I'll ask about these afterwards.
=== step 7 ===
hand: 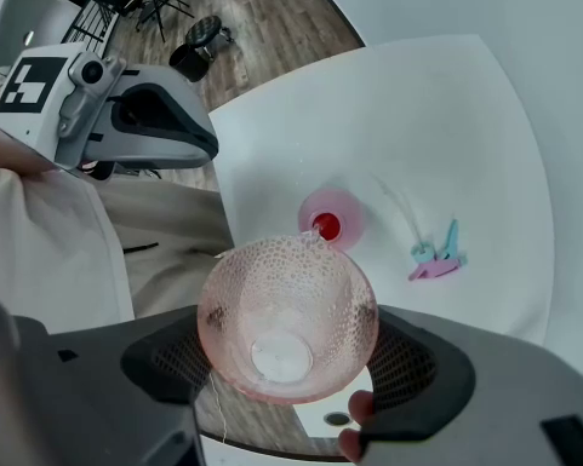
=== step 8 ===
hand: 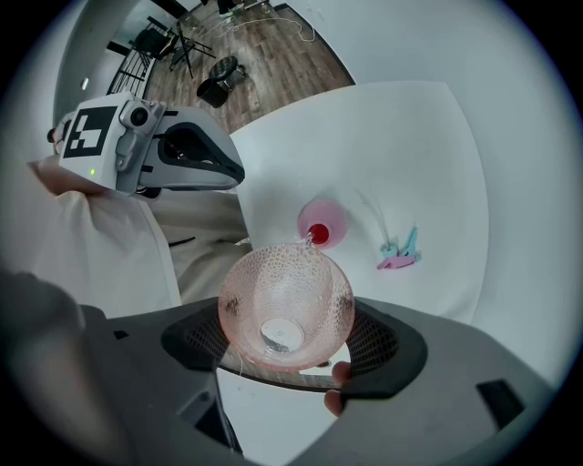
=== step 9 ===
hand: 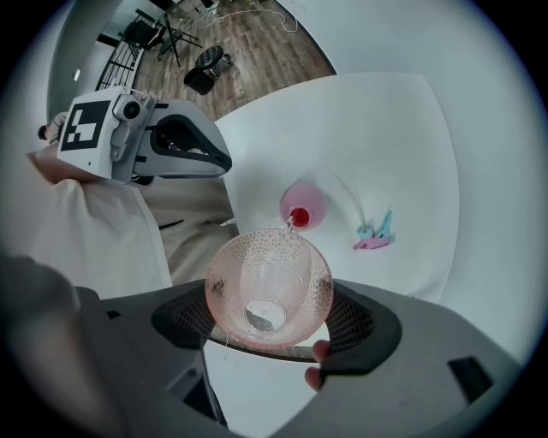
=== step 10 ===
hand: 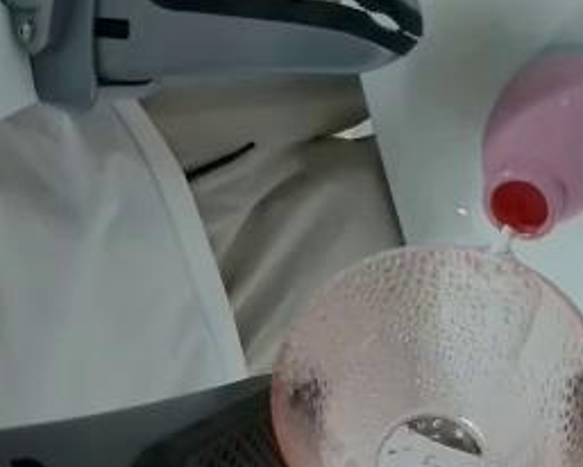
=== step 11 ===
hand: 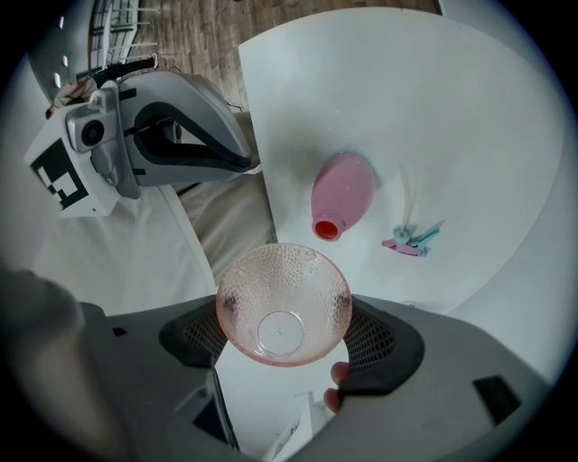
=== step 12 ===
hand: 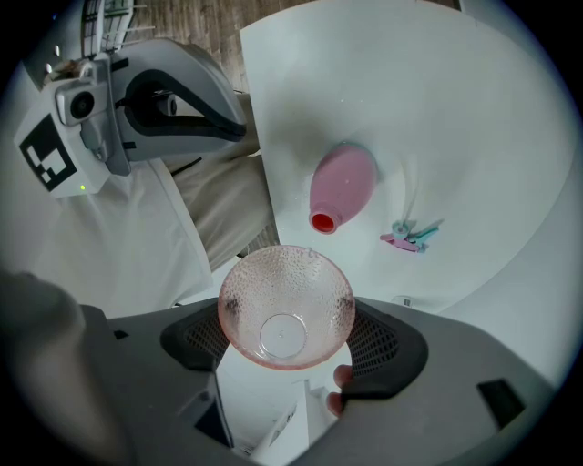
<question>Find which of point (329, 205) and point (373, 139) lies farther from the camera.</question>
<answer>Point (373, 139)</answer>
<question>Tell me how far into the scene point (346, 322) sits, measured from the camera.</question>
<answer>About 66 mm</answer>
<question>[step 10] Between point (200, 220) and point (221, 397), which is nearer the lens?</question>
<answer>Point (221, 397)</answer>
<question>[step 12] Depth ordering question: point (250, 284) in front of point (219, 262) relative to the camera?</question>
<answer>Yes</answer>
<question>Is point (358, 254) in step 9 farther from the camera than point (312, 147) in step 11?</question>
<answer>Yes</answer>
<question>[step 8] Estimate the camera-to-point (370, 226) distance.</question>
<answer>About 249 mm</answer>
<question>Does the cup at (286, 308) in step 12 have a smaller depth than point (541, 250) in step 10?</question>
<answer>Yes</answer>
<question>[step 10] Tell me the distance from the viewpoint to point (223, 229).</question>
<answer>About 264 mm</answer>
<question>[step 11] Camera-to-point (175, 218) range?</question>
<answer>About 172 mm</answer>
